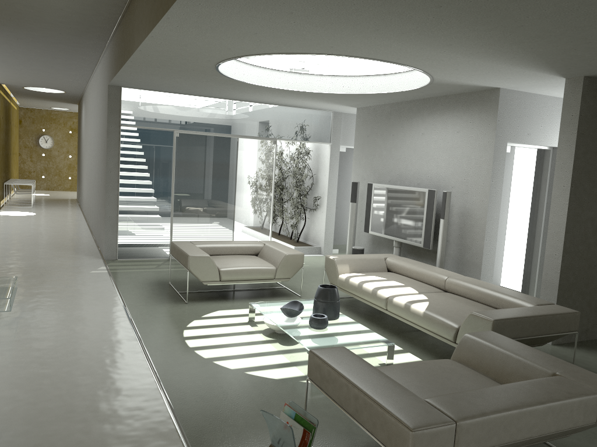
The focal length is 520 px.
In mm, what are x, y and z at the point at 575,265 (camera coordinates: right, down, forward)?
(2844, 434, 5305)

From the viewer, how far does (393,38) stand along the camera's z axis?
4036 mm

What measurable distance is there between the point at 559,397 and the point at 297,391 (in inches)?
72.0

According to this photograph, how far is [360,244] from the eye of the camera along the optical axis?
340 inches

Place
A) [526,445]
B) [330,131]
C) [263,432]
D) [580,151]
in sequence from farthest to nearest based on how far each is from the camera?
[330,131] → [580,151] → [263,432] → [526,445]

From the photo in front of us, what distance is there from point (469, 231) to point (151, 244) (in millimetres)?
4961

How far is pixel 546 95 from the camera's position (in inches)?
247

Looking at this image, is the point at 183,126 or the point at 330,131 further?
the point at 330,131

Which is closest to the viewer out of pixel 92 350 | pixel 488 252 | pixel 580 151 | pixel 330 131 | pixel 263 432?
pixel 263 432

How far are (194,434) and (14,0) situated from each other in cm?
528

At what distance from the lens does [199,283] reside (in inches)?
276

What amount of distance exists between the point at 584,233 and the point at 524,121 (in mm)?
1600

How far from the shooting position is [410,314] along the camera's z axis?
489 cm

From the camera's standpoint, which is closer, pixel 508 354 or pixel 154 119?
pixel 508 354

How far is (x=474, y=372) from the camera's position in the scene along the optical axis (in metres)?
3.32

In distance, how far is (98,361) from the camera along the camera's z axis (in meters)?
4.16

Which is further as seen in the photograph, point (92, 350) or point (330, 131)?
point (330, 131)

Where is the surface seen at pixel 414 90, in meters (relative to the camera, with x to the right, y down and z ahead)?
(1.46, -1.68, 6.53)

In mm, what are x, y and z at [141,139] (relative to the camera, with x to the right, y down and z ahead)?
(-2476, -1327, 8146)

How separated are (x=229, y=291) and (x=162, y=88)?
3399mm

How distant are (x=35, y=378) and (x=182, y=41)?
9.90ft

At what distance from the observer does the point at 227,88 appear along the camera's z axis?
7.44 m

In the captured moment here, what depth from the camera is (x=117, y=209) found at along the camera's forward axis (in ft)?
26.7
